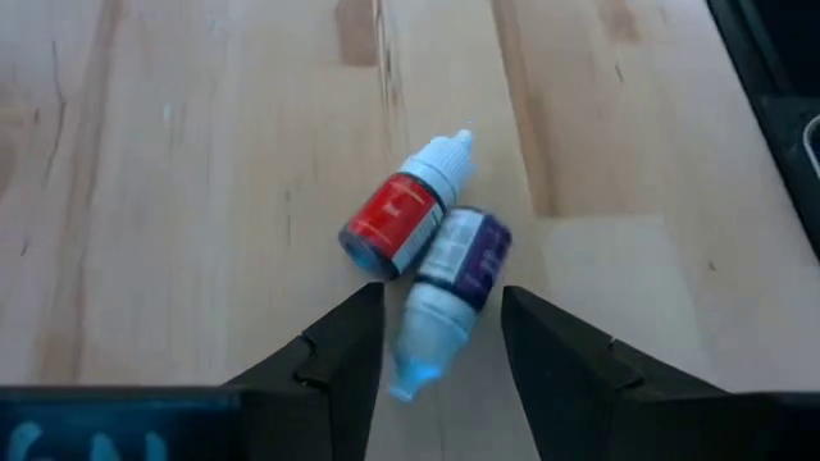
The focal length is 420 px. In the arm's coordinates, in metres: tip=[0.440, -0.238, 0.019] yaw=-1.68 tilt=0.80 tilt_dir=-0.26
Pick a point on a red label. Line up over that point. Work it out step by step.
Red label: at (393, 220)
Spot straight below the gripper: (451, 306)
Offset right in the image ≈ -0.016 m
Offset up in the image ≈ 0.019 m
Image right, in the arm's axes = (cos(yaw), sin(yaw)) = (cos(-1.68), sin(-1.68)) = (-0.109, -0.994)
Image up, in the arm's axes = (-sin(yaw), cos(yaw)) = (0.994, -0.109)
Move = offset right × image right + offset up × image up = -0.016 × (-0.109, -0.994) + 0.019 × (0.994, -0.109) = (0.021, 0.014) m
New position = tip + move = (0.440, -0.238) + (0.021, 0.014) = (0.461, -0.224) m
Length of the move = √(0.021² + 0.014²) = 0.025 m
Lined up before moving (within 0.02 m)? 0.025 ≥ 0.02, so no
